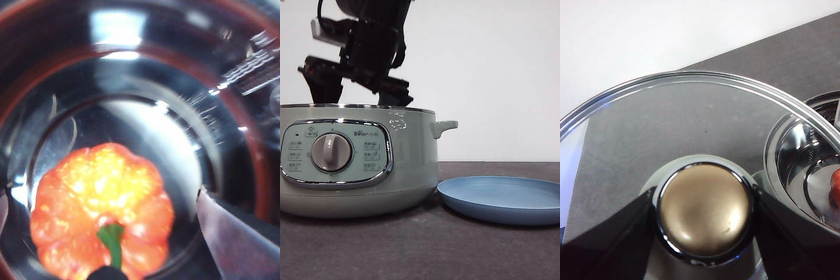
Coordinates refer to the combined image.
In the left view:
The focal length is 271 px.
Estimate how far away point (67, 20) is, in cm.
14.8
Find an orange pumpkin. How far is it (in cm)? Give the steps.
Location: (102, 205)
Opposite edges: (31, 219), (173, 211)
Size in pixels = √((173 - 31)² + (219 - 211)²) = 142 px
Physical size ≈ 7.2 cm
Depth = focal length · physical size / size in pixels = 271 · 7.2 / 142 = 13.7 cm
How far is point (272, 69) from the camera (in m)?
0.14
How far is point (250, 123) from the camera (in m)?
0.17
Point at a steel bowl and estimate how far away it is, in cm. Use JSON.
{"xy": [158, 71], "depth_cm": 19.1}
